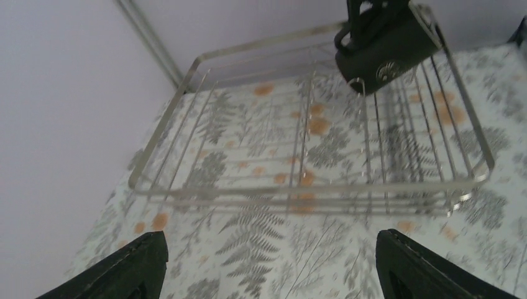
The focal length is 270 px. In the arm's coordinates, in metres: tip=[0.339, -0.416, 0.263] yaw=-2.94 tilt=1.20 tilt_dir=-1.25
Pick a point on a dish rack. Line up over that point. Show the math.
Dish rack: at (273, 142)
Going straight down, the gripper lands: below the picture
Gap right in the picture: about -0.068 m
Gap up in the picture: about 0.292 m
Picture right, in the arm's axes = (cos(yaw), sin(yaw)) = (cos(-2.94), sin(-2.94)) = (-0.980, -0.200)
Picture up, in the arm's axes = (-sin(yaw), cos(yaw)) = (0.200, -0.980)
Move = gap right * picture right + gap up * picture up = -0.068 * (-0.980, -0.200) + 0.292 * (0.200, -0.980) = (0.125, -0.273) m
Target = tip + move = (0.339, -0.416) + (0.125, -0.273) = (0.464, -0.689) m
Length of the move = sqrt(0.125^2 + (-0.273)^2) = 0.300 m
Lined up before the move (within 0.02 m)? 0.300 >= 0.02, so no
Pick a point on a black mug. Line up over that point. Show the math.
Black mug: at (383, 52)
Going straight down, the gripper lands: below the picture
Gap right in the picture: about 0.117 m
Gap up in the picture: about 0.286 m
Picture right, in the arm's axes = (cos(yaw), sin(yaw)) = (cos(-2.94), sin(-2.94)) = (-0.980, -0.200)
Picture up, in the arm's axes = (-sin(yaw), cos(yaw)) = (0.200, -0.980)
Move = gap right * picture right + gap up * picture up = 0.117 * (-0.980, -0.200) + 0.286 * (0.200, -0.980) = (-0.057, -0.304) m
Target = tip + move = (0.339, -0.416) + (-0.057, -0.304) = (0.282, -0.720) m
Length of the move = sqrt((-0.057)^2 + (-0.304)^2) = 0.309 m
Lined up before the move (within 0.02 m)? 0.309 >= 0.02, so no
